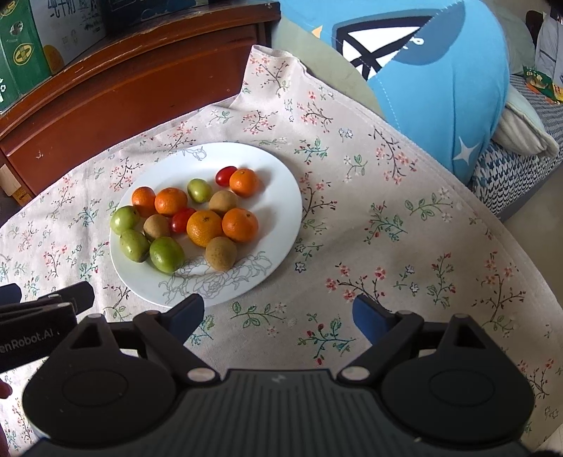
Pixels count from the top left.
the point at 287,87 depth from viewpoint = 31 centimetres
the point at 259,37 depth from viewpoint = 30 centimetres
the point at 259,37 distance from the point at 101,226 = 34 centimetres
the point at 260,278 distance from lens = 21 centimetres
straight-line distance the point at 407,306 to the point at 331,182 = 15 centimetres
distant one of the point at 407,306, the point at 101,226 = The point at 101,226
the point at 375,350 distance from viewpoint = 7 centimetres
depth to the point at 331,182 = 28 centimetres
